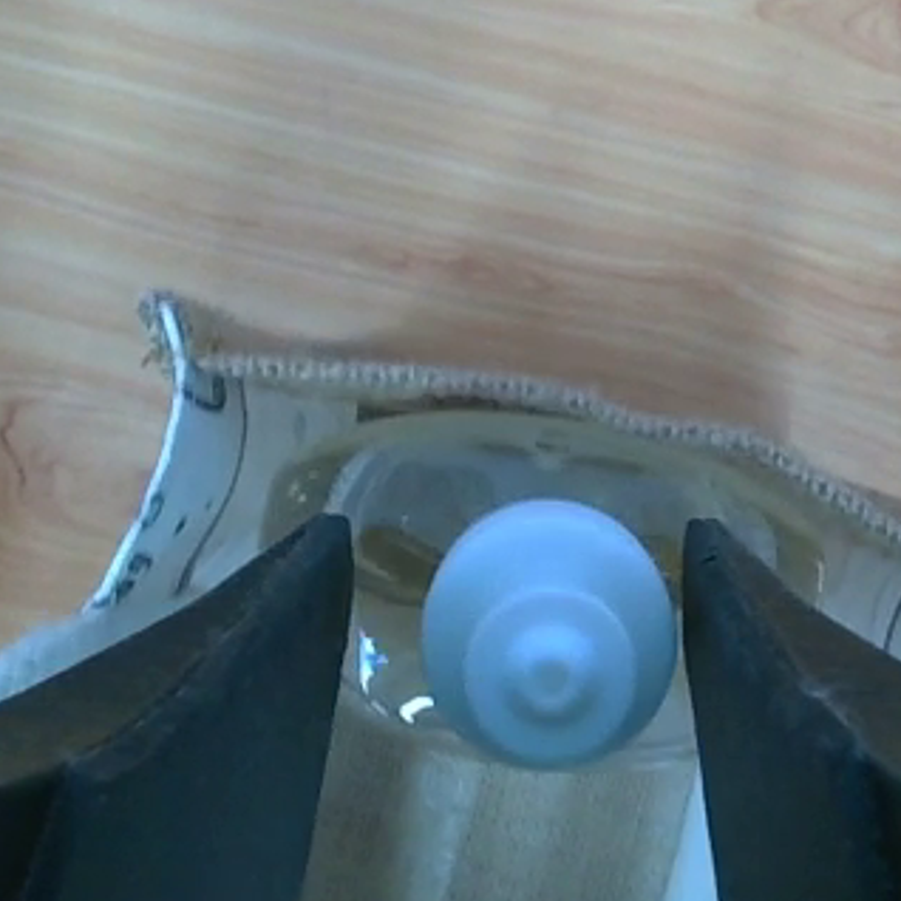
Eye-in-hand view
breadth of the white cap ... 3 centimetres
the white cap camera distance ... 12 centimetres
